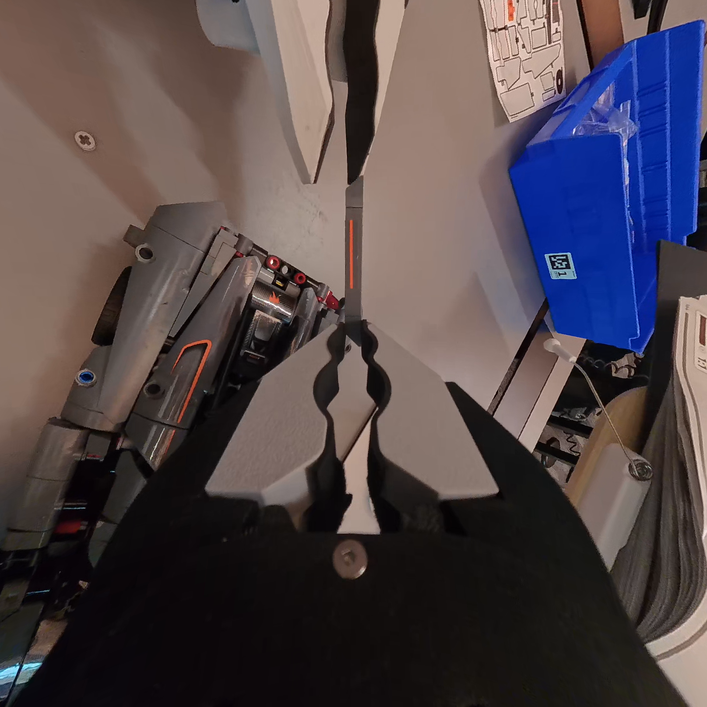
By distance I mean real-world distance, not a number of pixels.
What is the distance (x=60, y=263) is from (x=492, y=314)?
389mm

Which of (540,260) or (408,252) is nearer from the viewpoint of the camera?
(408,252)

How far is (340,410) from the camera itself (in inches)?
10.54

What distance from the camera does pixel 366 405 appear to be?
0.28 m

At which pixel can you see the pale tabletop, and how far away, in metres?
[440, 191], 0.285 metres

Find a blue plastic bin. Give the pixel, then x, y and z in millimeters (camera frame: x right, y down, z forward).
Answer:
(612, 183), at (237, -155, 272)

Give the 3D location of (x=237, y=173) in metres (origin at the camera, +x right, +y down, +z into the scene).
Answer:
(-0.074, -0.115, 0.190)

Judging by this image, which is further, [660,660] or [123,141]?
[123,141]

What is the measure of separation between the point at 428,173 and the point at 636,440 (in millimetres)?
262

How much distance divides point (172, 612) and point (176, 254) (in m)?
0.12

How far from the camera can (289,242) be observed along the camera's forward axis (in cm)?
21.6

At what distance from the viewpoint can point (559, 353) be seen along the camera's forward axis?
42.1 cm

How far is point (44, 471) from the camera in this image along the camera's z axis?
4.99 inches

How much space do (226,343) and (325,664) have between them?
12.5 cm

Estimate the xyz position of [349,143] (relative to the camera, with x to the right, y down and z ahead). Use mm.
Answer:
(-2, -98, 138)

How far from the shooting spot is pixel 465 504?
0.06 m

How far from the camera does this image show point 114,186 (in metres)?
0.16

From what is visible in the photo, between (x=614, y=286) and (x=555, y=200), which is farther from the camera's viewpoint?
(x=614, y=286)

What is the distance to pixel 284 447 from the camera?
73 millimetres
